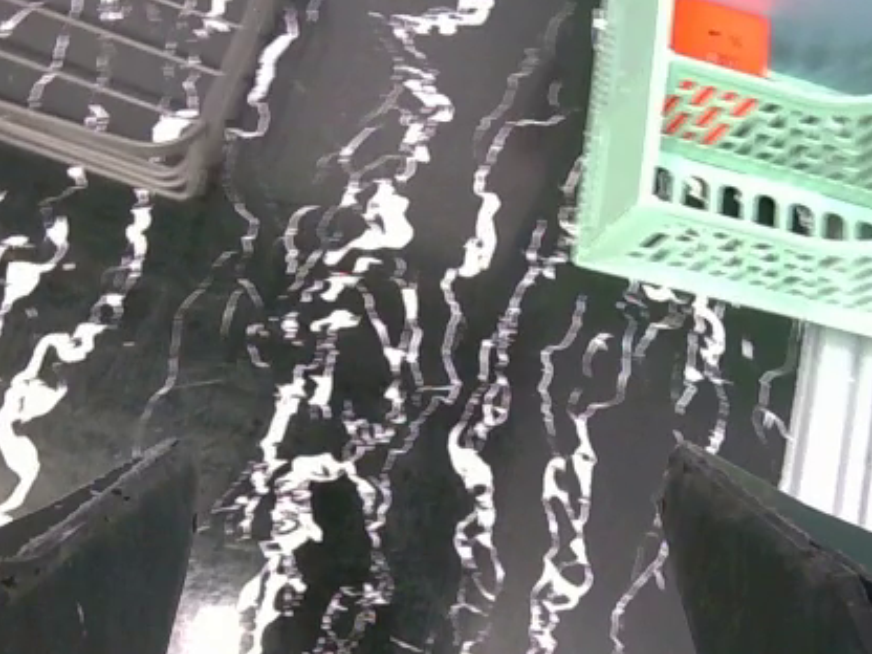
<question>How big is the sideways gap from the hand to the dish rack located at column 68, row 1, and which way? A rough figure will do.</question>
<answer>Roughly 194 mm left for the dish rack located at column 68, row 1.</answer>
<question>Along the tool's pointing axis, how far past the tip is the dish rack located at column 68, row 1? A rough figure will do.</question>
<answer>Close to 350 mm.</answer>
